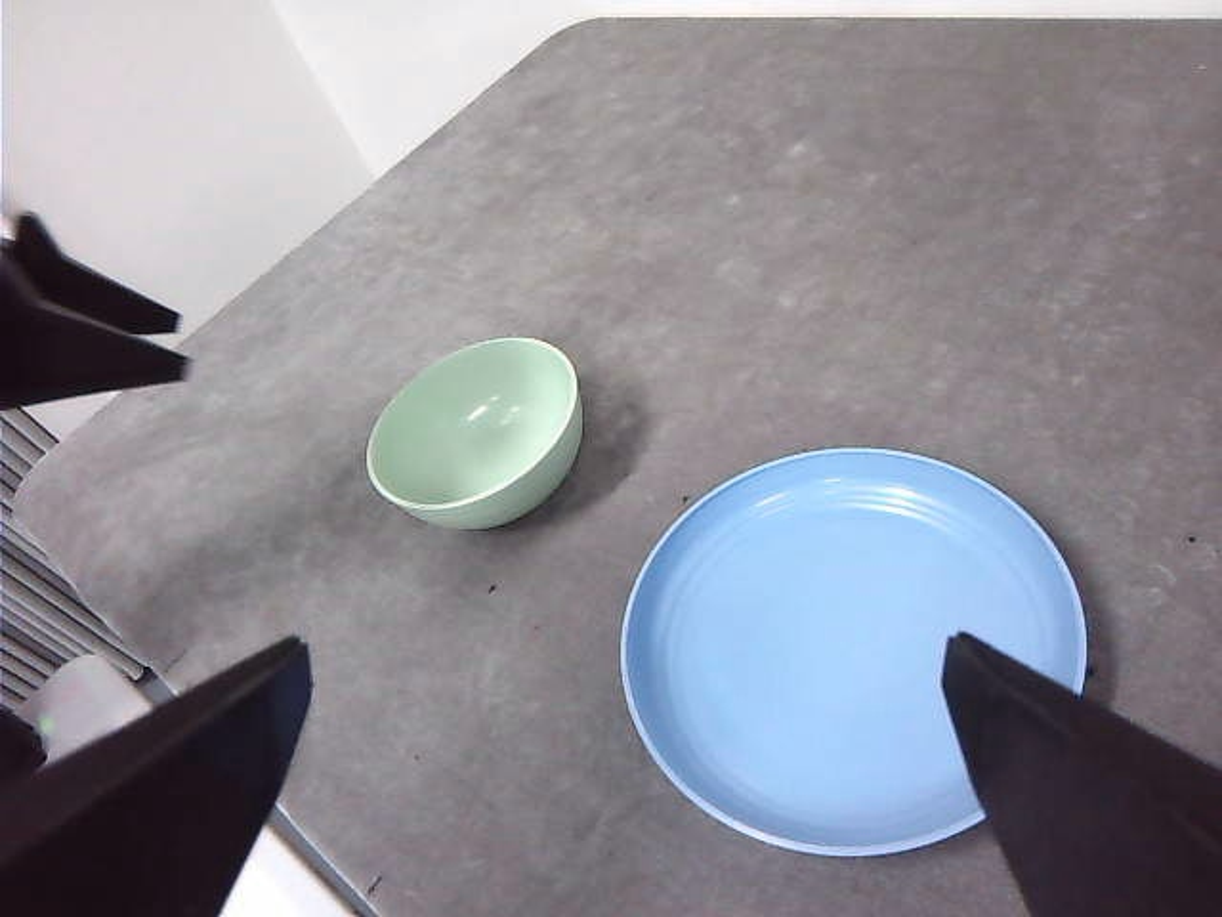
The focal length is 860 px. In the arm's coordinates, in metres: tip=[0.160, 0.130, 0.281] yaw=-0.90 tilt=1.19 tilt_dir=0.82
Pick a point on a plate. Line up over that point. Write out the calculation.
Plate: pixel (854, 642)
Where the gripper would land: below the image
Error right in the image ~ 0.018 m
Error up in the image ~ 0.158 m
Image right, in the arm's axes = (cos(yaw), sin(yaw)) = (cos(-0.90), sin(-0.90)) = (0.622, -0.783)
Image up, in the arm's axes = (-sin(yaw), cos(yaw)) = (0.783, 0.622)
Move = error right * image right + error up * image up = 0.018 * (0.622, -0.783) + 0.158 * (0.783, 0.622) = (0.135, 0.084) m
Target = tip + move = (0.160, 0.130) + (0.135, 0.084) = (0.295, 0.214) m
Distance to move = sqrt(0.135**2 + 0.084**2) = 0.159 m
Already lined up (within 0.02 m)? 0.159 >= 0.02, so no
